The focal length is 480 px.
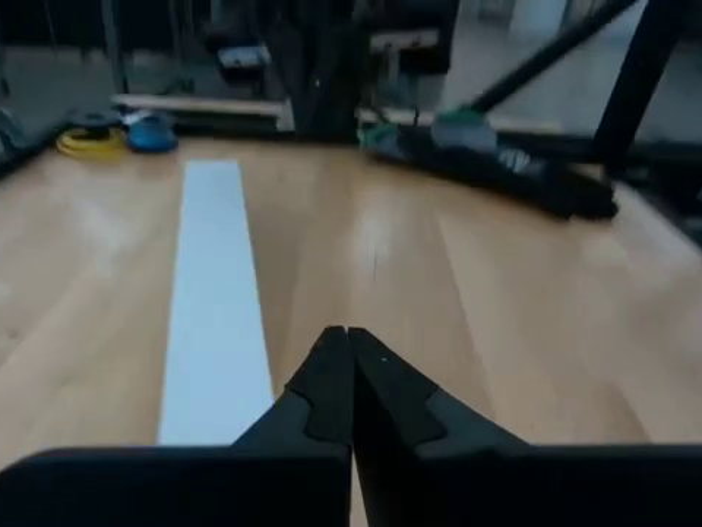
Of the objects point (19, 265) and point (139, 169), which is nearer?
point (19, 265)

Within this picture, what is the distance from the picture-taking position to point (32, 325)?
302mm

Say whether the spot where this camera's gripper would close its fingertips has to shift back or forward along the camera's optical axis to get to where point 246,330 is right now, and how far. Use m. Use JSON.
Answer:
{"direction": "forward", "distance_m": 0.150}

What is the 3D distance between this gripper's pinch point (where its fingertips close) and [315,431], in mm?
49

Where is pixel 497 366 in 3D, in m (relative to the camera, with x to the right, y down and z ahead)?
(0.094, 0.067, 0.313)

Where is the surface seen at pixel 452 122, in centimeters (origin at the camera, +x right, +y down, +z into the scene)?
(12.2, -17.2, 59.2)

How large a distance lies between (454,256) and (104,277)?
0.953 feet

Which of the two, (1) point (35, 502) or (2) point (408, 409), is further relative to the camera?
(2) point (408, 409)

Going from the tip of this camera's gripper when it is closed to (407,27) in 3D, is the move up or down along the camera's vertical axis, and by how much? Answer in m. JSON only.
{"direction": "up", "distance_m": 0.189}

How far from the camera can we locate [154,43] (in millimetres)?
3341

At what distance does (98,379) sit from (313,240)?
21.4 centimetres

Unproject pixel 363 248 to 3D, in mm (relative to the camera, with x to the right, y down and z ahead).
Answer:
(10, -13, 423)

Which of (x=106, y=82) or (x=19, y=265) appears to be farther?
(x=106, y=82)

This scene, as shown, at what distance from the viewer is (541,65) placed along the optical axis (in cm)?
58.1

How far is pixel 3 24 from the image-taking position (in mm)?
3746

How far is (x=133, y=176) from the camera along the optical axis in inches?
20.02

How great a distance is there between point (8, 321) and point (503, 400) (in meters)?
0.33

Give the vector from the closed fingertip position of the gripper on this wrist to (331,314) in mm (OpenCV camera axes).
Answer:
(-16, 16, 234)

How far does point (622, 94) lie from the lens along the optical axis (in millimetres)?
610

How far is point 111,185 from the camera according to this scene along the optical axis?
1.597 feet

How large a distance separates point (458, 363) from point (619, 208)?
335mm

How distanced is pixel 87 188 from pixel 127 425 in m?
0.33

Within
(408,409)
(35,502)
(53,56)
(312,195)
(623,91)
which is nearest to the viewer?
(35,502)

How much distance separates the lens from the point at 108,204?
0.45 meters

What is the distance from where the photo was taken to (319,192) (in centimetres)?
51.3

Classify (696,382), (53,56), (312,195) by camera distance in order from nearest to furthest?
(696,382)
(312,195)
(53,56)

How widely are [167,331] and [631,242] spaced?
0.43 metres
